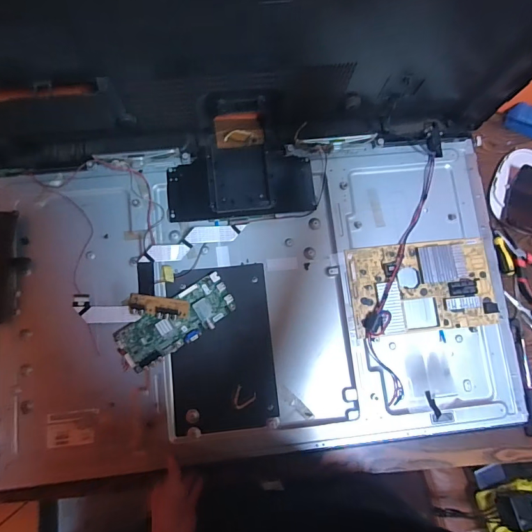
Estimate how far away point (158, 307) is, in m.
0.677
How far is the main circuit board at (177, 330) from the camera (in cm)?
68.0
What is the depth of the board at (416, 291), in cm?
71.4
